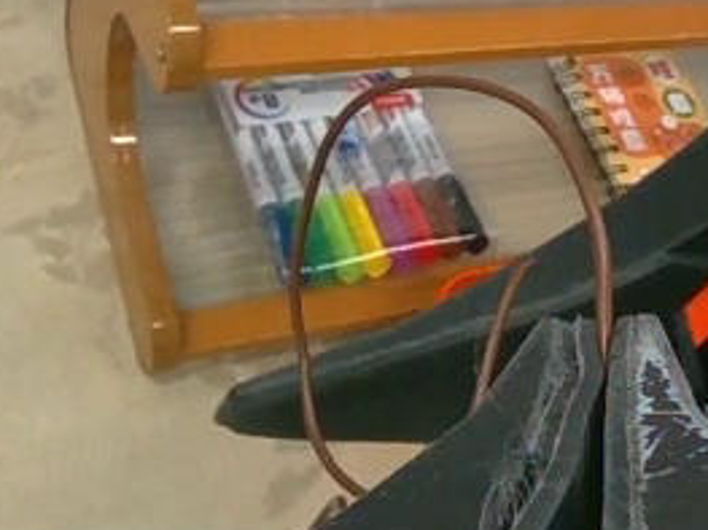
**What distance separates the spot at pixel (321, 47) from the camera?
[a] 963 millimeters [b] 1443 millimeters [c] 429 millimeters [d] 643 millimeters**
[c]

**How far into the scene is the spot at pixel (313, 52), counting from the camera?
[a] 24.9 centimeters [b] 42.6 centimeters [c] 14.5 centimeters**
[b]

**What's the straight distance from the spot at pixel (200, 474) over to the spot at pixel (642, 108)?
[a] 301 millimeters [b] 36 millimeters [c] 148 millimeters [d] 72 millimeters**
[a]

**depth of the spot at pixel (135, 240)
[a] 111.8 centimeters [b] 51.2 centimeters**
[b]

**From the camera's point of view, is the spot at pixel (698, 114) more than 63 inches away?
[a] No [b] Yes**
[a]

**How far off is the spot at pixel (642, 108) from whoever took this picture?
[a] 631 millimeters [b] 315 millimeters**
[a]

